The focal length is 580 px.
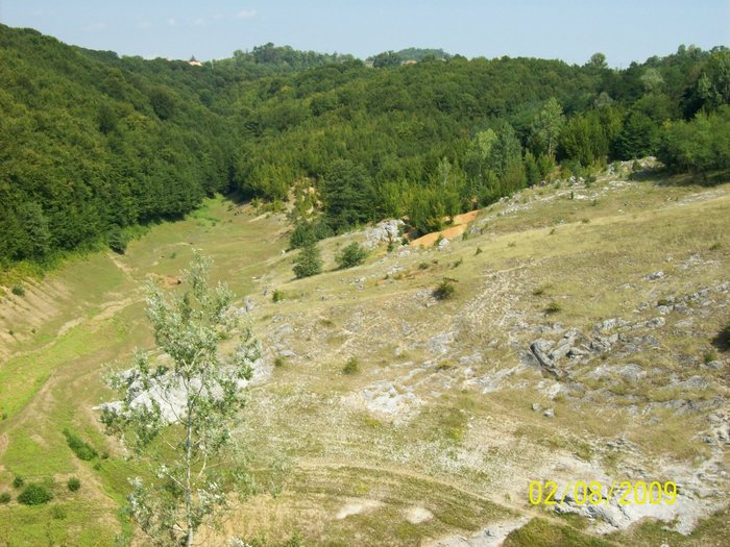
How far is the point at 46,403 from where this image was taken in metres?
43.0

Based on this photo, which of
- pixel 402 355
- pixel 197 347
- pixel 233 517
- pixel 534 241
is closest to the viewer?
pixel 197 347

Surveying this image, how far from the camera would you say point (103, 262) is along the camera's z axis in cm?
7569

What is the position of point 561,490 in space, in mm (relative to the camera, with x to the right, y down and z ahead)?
(9738, 10745, 28719)

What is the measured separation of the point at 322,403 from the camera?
38.7 metres

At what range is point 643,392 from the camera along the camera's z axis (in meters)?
34.4

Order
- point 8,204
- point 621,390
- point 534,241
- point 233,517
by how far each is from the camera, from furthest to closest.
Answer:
point 8,204 → point 534,241 → point 621,390 → point 233,517

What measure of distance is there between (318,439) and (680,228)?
34489 millimetres

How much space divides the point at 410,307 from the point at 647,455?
2190 cm

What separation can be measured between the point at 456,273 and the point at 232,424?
115ft

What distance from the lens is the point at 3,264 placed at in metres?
59.3

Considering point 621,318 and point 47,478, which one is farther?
point 621,318

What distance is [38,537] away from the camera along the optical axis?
2864 cm

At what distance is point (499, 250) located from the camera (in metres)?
54.1

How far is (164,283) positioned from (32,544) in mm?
48699

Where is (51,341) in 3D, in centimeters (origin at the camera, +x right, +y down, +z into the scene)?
(-2924, 632, 5409)

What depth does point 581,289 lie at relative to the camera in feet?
146

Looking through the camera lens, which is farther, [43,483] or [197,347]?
[43,483]

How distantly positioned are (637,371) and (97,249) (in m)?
67.1

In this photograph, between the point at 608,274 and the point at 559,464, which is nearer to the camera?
the point at 559,464

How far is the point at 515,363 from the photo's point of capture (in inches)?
1567

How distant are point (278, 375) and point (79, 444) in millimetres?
13574

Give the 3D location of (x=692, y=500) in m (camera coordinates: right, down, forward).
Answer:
(14.96, 10.37, 26.44)
